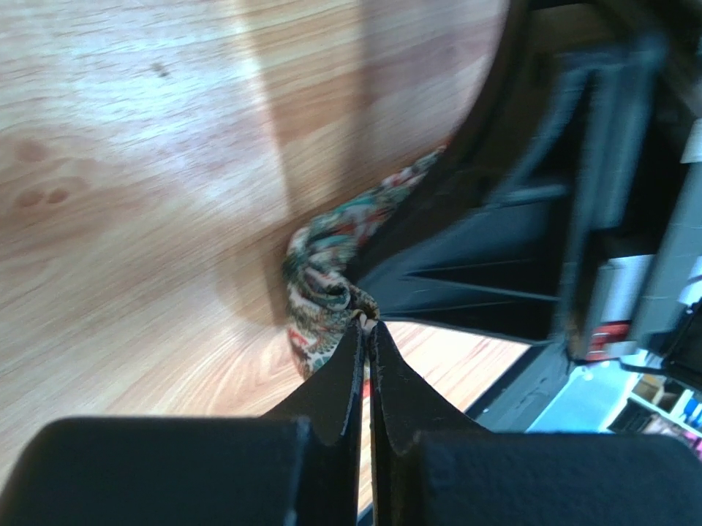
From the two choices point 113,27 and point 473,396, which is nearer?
point 113,27

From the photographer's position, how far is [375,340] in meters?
0.121

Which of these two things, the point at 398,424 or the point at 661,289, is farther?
the point at 661,289

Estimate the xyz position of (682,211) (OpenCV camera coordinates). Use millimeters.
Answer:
(72, -11, 100)

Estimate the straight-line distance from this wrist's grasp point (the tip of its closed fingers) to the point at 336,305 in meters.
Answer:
0.013

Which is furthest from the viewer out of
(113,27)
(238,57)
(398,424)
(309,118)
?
(309,118)

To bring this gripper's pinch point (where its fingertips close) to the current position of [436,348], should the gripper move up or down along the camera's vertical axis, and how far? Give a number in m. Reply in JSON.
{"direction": "down", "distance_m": 0.030}

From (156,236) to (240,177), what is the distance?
0.096 feet

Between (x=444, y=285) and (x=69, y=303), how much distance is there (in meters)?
0.109

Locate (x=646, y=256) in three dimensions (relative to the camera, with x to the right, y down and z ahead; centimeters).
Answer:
(7.2, -0.2, 11.2)

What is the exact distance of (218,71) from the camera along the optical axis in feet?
0.410

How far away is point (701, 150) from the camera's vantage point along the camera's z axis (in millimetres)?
87

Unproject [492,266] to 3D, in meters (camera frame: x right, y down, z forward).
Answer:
(0.045, 0.001, 0.149)

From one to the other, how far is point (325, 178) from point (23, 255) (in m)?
0.090

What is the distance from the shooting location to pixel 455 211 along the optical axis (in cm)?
13.0

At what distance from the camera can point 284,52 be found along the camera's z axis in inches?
5.31

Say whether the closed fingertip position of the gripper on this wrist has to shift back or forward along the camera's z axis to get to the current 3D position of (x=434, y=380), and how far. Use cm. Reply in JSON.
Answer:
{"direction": "forward", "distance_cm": 14.8}

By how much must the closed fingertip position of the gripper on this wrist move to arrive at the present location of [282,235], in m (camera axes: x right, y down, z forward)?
(-0.028, -0.030, 0.014)

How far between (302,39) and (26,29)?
6.7cm

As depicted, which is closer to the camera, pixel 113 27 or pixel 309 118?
pixel 113 27

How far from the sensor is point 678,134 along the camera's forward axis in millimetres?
90

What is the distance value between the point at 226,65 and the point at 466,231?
0.080 meters

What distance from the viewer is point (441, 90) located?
0.185m

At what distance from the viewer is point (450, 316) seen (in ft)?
0.544

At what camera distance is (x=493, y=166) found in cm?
11.8

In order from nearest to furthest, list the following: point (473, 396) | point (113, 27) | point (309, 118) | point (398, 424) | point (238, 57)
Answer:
point (398, 424)
point (113, 27)
point (238, 57)
point (309, 118)
point (473, 396)
